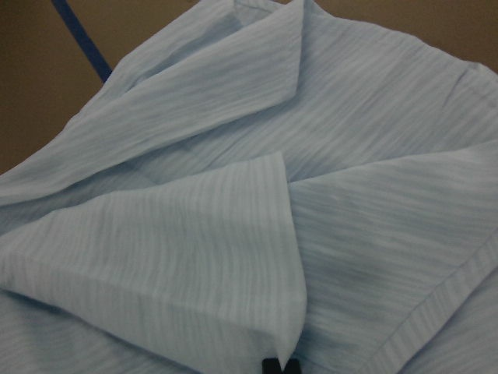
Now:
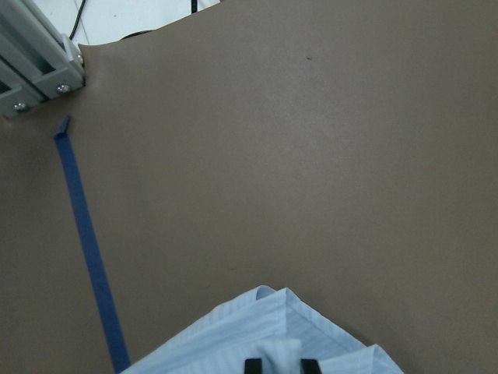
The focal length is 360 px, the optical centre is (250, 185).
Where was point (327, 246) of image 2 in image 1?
out of view
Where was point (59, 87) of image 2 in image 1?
out of view
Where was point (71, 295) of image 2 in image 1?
[66, 61]
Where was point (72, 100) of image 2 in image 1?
out of view
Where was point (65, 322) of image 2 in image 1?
[66, 80]
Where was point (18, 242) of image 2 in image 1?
[16, 41]
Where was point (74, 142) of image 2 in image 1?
out of view
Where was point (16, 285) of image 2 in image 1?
[22, 70]
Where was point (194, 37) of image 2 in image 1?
out of view
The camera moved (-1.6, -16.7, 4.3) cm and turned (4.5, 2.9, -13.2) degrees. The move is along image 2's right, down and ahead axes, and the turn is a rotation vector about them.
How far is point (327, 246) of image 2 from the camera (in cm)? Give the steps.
Match in image 1: out of view, so can't triangulate
Depth ~ 21.5 cm
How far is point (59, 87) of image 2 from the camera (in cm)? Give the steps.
Match in image 1: out of view, so can't triangulate
Depth ~ 25.5 cm
